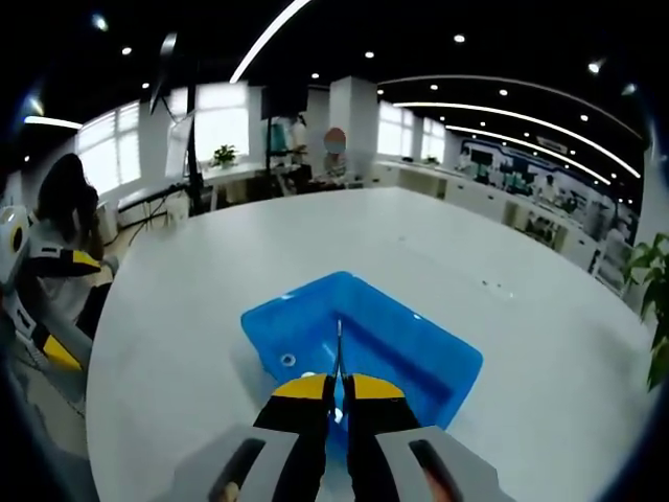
**Question:** In the actual world, the surface at (391, 176) is how far from the surface at (250, 105)? Round it.
**Answer:** ~3.0 m.

**Question:** Is the surface at (402, 98) less than 3 m out from the lens?
**Answer:** No.

**Question:** Quick one: depth of the surface at (391, 176)? Round it.
**Answer:** ~3.0 m.

**Question:** I need to know: is the surface at (250, 105) nearer the camera than the surface at (326, 343) is?
**Answer:** No.

**Question:** Looking from the camera, how much further away is the surface at (247, 226) than the surface at (414, 397)? Round it.
**Answer:** ~0.3 m.

